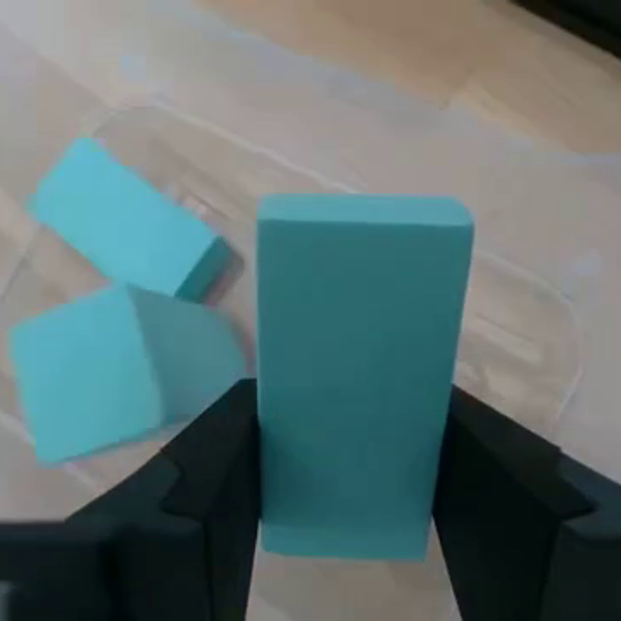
Question: Can you estimate how wide the teal block at (140,238) actually is (mm)? Format: JSON
Answer: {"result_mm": 29}

